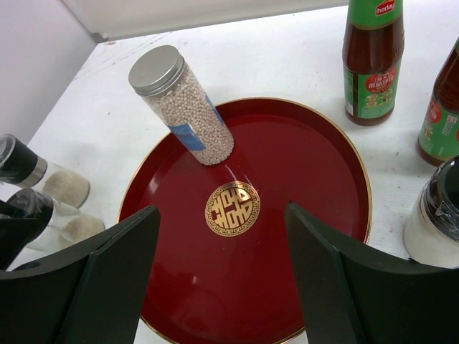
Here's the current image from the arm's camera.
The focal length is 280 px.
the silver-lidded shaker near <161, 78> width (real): 2.2 inches.
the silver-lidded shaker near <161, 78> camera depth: 10.2 inches.
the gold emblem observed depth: 13.3 inches.
